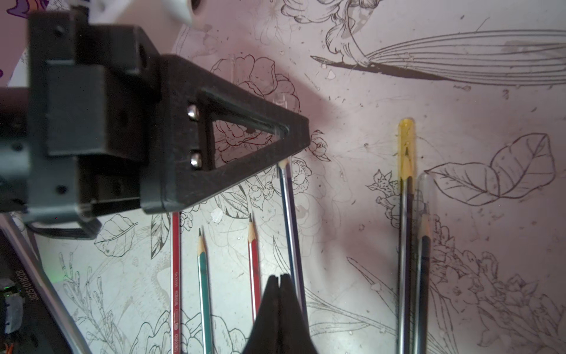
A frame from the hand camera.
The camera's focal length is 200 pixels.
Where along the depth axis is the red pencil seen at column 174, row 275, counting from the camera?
17.3 centimeters.

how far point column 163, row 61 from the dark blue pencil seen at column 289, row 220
11.0 centimeters.

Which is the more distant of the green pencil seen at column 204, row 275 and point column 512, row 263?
The green pencil seen at column 204, row 275.

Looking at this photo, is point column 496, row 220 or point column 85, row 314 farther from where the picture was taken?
Point column 85, row 314.

